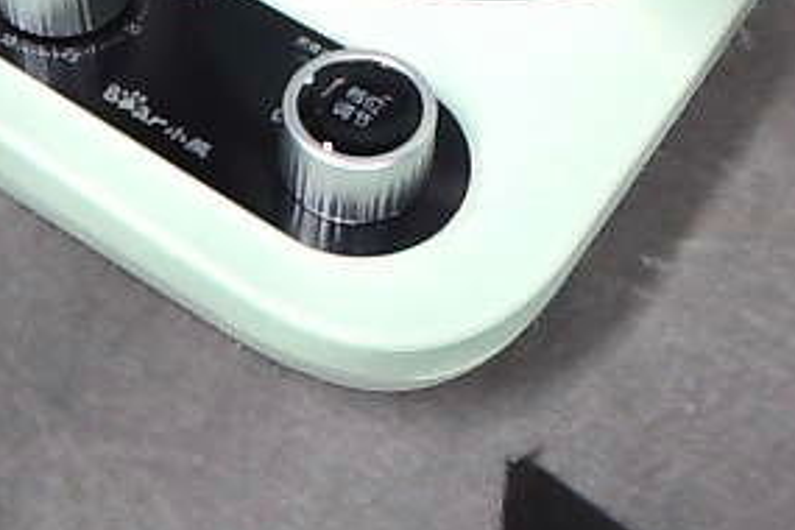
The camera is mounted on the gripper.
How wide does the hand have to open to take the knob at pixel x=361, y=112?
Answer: Something like 1.2 inches.
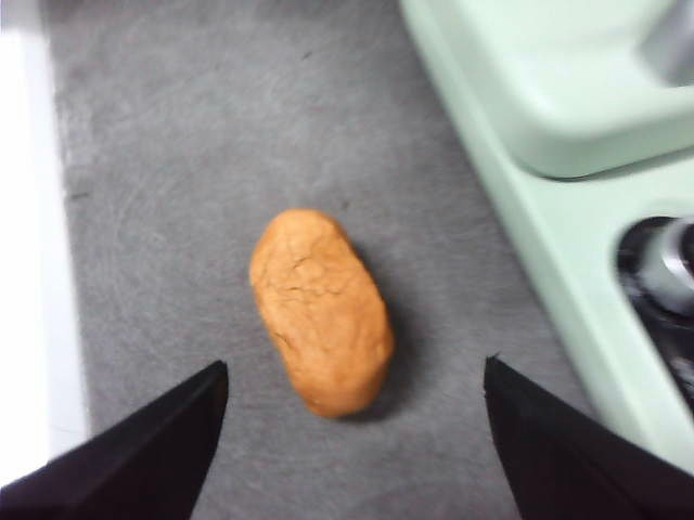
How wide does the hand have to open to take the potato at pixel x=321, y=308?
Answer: Something like 1.9 inches.
